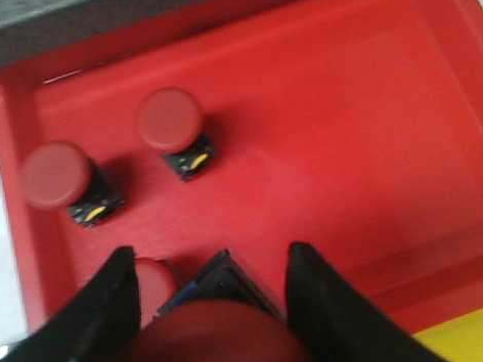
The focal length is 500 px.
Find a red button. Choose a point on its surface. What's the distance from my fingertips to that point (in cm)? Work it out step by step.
Where the fingertips would meet: pixel (223, 285), depth ~ 11.7 cm
Red button: pixel (169, 118), depth ~ 27.5 cm
Ahead = object depth - fingertip depth = 27.5 - 11.7 = 15.8 cm
Right of the fingertips ~ -2.6 cm
Down from the fingertips ~ -4.8 cm
Total distance = sqrt(ahead**2 + right**2 + down**2) = sqrt(15.8**2 + (-2.6)**2 + (-4.8)**2) = 16.7 cm
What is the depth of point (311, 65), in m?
0.358
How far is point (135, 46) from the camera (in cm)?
35.4
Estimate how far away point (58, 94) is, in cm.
36.7
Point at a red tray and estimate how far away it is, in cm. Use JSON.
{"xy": [374, 122], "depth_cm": 34.2}
